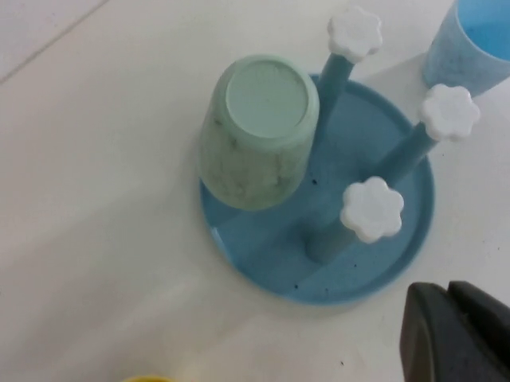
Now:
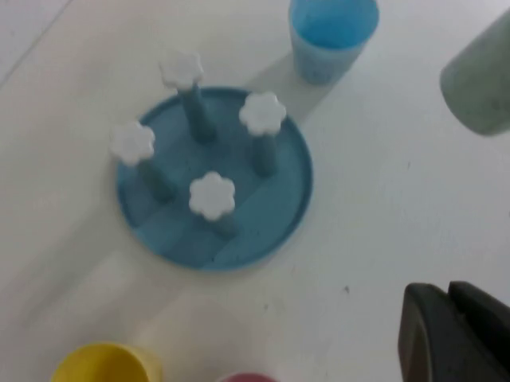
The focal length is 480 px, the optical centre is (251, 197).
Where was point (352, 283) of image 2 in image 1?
hidden
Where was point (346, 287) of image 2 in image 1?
hidden
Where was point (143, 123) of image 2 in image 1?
hidden
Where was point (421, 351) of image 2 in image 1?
on the gripper
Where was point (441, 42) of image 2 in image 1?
out of view
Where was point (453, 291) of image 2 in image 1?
on the gripper
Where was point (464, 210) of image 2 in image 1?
out of view
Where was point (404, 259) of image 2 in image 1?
out of view
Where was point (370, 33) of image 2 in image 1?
out of view
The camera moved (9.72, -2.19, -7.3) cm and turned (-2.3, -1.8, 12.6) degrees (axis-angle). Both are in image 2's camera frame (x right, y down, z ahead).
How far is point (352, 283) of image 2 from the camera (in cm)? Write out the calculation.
Match in image 1: hidden, so can't triangulate
Estimated depth ~ 45.9 cm
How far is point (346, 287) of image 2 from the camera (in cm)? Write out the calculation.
Match in image 1: hidden, so can't triangulate
Estimated depth ~ 45.8 cm
